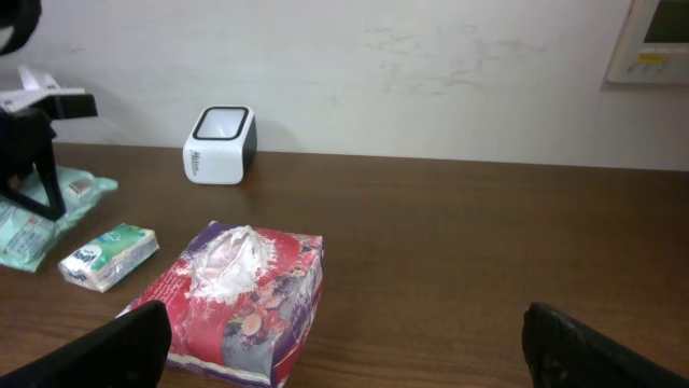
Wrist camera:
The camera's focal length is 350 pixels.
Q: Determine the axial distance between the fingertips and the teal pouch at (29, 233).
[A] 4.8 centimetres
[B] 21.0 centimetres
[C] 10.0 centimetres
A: [B]
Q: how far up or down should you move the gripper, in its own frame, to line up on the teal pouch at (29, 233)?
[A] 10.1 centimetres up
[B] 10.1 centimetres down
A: [B]
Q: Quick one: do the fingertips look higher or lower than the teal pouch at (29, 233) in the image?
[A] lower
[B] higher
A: [A]
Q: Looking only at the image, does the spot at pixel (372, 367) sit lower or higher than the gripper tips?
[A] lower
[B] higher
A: [A]
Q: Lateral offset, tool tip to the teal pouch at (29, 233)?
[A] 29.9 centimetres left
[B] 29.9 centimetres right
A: [A]
